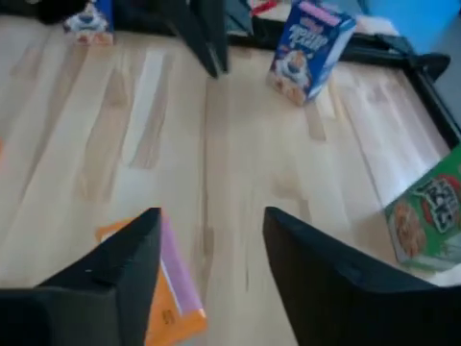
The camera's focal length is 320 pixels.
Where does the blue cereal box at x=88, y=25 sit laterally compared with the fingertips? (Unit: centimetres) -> Left: 15.7 cm
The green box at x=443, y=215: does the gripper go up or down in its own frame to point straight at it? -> Down
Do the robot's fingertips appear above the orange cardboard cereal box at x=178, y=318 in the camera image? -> Yes
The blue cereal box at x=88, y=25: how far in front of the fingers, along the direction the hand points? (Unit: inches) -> 16.1 in
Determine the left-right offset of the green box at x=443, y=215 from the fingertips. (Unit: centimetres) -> Right: 21.7 cm
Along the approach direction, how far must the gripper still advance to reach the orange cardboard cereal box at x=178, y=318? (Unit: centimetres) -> 2.5 cm
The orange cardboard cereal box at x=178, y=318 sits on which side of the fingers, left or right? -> Left
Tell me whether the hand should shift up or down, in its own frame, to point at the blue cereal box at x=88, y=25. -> Up
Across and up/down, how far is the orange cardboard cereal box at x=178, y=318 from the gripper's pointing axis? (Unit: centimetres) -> Left: 1.6 cm; down: 6.8 cm
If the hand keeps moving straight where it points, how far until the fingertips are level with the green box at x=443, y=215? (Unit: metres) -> 0.152 m
